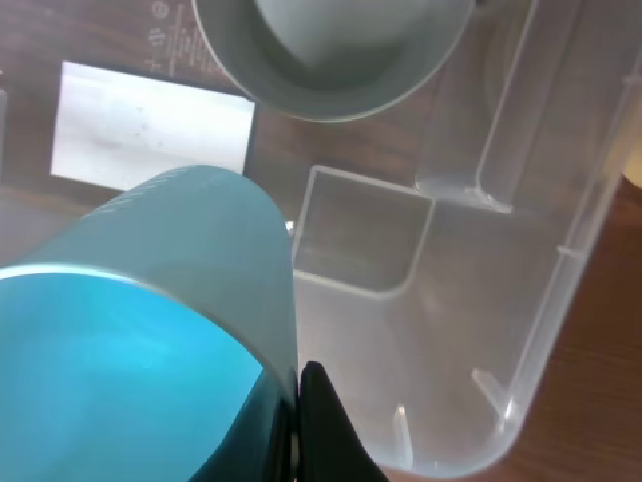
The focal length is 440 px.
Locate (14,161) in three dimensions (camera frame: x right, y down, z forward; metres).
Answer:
(-0.202, -0.052, 0.269)

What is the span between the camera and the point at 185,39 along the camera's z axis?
0.249 metres

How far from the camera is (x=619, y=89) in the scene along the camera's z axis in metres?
0.131

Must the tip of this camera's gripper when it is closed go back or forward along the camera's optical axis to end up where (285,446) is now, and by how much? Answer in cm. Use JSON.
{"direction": "back", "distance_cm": 2.4}

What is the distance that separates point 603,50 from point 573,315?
18.8 cm

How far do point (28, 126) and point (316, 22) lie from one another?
0.193 meters

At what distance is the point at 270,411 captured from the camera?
75 millimetres

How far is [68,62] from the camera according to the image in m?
0.254

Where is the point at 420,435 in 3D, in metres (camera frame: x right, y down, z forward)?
(0.036, 0.071, 0.161)

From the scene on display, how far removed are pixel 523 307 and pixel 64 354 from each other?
0.149 metres

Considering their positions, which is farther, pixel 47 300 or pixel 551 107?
pixel 551 107

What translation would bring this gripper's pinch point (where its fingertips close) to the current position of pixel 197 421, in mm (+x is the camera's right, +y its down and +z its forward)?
(-32, 23, 40)

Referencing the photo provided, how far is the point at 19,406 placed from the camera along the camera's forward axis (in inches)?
4.33

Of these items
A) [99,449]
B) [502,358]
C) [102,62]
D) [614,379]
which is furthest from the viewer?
[614,379]

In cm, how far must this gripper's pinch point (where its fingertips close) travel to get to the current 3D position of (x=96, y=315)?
7.8

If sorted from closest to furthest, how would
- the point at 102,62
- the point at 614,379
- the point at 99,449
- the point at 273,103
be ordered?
1. the point at 99,449
2. the point at 273,103
3. the point at 102,62
4. the point at 614,379

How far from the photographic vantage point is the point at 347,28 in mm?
245

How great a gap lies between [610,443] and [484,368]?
0.659 feet

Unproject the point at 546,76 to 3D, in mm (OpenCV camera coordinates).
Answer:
(81, -59, 161)

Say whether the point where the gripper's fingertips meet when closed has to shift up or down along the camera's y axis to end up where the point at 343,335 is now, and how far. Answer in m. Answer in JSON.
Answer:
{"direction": "down", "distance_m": 0.027}

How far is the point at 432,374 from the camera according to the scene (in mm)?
195

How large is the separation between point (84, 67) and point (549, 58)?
248mm

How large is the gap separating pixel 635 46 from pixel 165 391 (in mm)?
175

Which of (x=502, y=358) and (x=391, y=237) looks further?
(x=391, y=237)

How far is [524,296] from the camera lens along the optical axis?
152mm

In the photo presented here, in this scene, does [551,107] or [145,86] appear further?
[145,86]

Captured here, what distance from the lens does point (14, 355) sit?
111 mm
